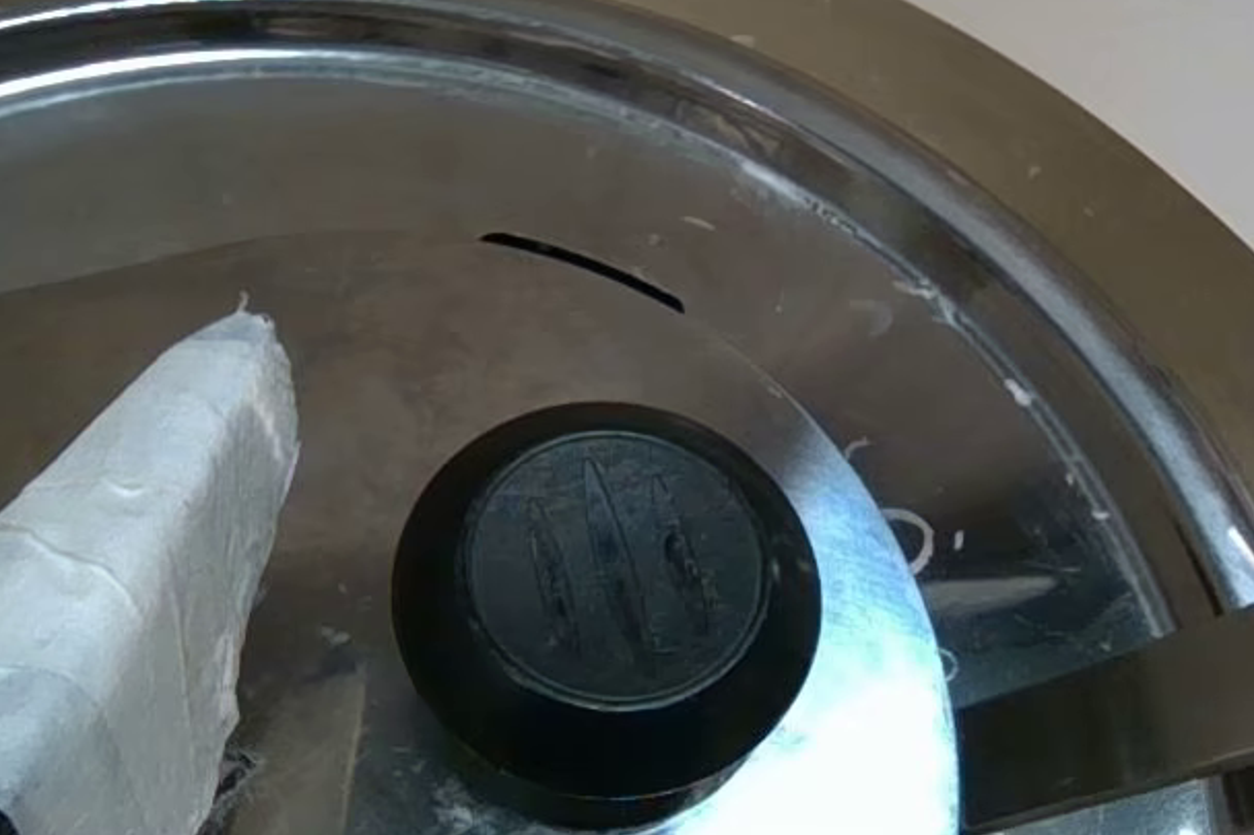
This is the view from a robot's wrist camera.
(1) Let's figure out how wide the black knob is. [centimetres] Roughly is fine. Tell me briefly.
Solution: The true width of the black knob is 4 centimetres.
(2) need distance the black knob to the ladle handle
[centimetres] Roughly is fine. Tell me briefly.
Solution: The ladle handle lies at a distance from the black knob of about 6 centimetres.
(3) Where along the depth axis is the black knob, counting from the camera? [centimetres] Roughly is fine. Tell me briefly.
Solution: The estimated depth of the black knob from the camera is 14 centimetres.
